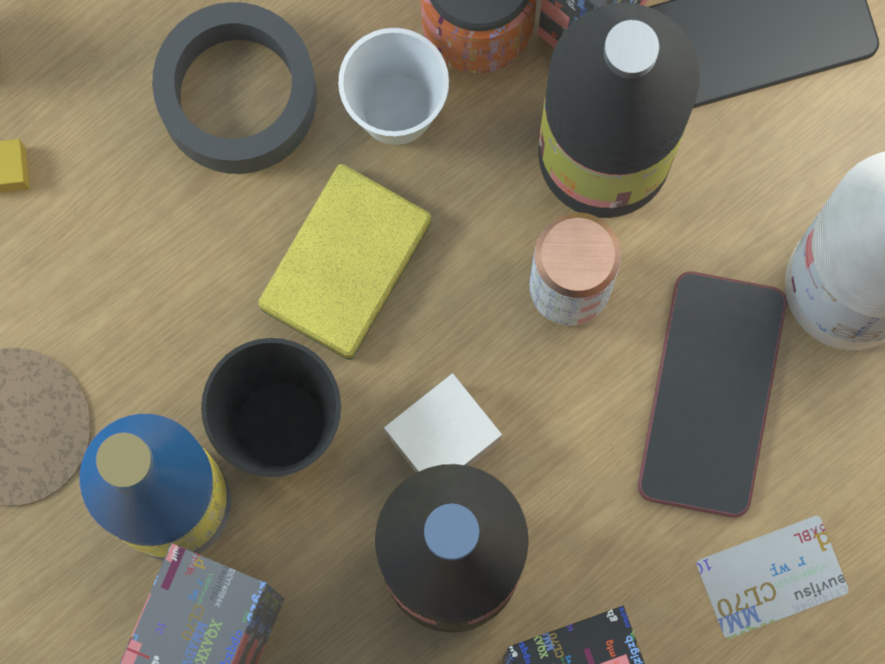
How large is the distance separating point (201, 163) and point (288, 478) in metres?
0.214

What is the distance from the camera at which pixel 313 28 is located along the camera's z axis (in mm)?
2048

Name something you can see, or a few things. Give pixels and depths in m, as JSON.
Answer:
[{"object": "card", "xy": [772, 577], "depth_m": 1.998}, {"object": "phone", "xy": [712, 394], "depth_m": 2.007}]

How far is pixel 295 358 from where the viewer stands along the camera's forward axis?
1940 millimetres

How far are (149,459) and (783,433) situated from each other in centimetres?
48.8

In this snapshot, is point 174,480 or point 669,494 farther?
point 669,494

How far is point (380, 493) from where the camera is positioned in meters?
2.007

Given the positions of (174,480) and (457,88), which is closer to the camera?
(174,480)

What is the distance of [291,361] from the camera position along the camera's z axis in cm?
195.2

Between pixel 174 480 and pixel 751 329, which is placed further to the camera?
pixel 751 329

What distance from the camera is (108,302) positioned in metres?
2.024

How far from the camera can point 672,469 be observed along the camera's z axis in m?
2.000

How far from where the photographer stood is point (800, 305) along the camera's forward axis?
1.978 m

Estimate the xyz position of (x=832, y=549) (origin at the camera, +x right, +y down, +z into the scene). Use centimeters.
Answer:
(25.2, 14.0, 200.1)

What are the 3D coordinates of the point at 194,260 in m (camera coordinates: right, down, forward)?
(-0.162, -0.047, 2.028)

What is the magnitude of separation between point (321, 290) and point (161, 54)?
0.601ft

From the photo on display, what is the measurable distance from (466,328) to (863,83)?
1.013ft

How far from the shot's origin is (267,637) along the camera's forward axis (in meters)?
1.985
